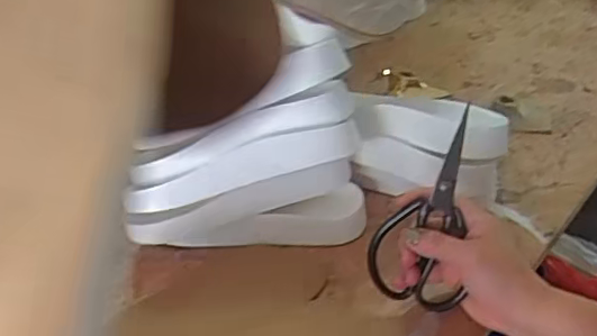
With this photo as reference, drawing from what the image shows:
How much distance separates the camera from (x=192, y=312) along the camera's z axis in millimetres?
578

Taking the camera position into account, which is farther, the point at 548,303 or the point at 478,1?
the point at 478,1

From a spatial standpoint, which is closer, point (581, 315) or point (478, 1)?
point (581, 315)

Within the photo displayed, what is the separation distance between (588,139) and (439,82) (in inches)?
8.42

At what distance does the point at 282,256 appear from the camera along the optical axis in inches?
25.21

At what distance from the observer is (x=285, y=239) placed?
643 millimetres

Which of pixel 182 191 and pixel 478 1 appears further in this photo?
pixel 478 1

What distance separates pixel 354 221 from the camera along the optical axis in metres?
0.637

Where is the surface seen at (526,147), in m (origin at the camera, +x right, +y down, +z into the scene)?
(0.266, -0.024, 0.749)

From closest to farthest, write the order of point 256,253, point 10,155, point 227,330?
point 10,155 < point 227,330 < point 256,253

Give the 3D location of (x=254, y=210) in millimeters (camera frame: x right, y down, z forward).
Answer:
(-43, 42, 627)

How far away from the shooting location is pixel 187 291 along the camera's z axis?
0.609 meters

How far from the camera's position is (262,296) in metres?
0.598

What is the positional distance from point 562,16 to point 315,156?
2.172 ft

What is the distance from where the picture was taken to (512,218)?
0.647 m

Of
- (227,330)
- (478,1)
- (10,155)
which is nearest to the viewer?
(10,155)

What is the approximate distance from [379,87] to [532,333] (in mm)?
494

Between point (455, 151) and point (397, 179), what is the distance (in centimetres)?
13.8

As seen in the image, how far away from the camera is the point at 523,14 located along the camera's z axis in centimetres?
107.8

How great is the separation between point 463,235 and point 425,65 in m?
0.441

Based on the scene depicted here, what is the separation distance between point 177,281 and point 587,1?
858mm

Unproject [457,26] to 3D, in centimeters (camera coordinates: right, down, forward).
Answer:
(25.7, -23.0, 104.3)

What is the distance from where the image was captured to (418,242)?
1.739 feet
